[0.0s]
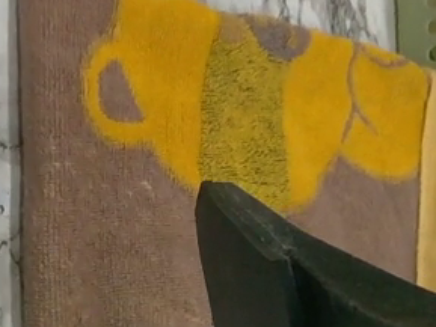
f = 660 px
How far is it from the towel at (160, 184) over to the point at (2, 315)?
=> Taking depth into account, the towel at (160, 184) and the point at (2, 315) are 2.7 in apart.
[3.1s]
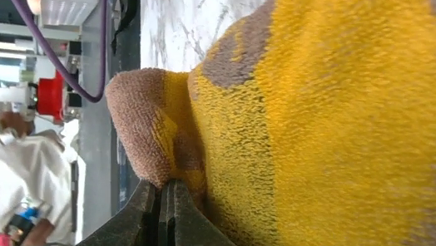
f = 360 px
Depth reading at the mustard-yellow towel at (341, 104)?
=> The mustard-yellow towel at (341, 104) is at a depth of 3.1 in.
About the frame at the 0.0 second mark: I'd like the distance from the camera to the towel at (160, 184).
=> The camera's distance to the towel at (160, 184) comes out to 9.0 in.
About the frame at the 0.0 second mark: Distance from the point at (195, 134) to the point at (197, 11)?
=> Measured in 3D, the distance from the point at (197, 11) to the point at (195, 134) is 1.8 in.
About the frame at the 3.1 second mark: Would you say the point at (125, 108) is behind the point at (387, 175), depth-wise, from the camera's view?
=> Yes
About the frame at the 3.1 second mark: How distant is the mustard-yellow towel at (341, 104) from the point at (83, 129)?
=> Straight-line distance, the point at (83, 129) to the mustard-yellow towel at (341, 104): 27.0 in.
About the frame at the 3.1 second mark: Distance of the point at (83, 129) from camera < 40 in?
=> Yes
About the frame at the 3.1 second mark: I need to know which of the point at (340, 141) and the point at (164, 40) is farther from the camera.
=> As for the point at (340, 141) and the point at (164, 40), the farther away is the point at (164, 40).
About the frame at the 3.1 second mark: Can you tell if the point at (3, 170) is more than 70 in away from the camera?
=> No
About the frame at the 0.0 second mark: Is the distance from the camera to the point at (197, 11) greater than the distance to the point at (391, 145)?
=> No
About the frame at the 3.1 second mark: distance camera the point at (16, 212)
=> From the lens, the point at (16, 212) is about 40.1 in away.
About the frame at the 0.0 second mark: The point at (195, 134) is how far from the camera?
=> From where the picture was taken, the point at (195, 134) is about 9.5 in away.
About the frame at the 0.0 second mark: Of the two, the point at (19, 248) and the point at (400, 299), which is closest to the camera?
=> Looking at the point at (19, 248) and the point at (400, 299), what sits nearer the lens is the point at (400, 299).
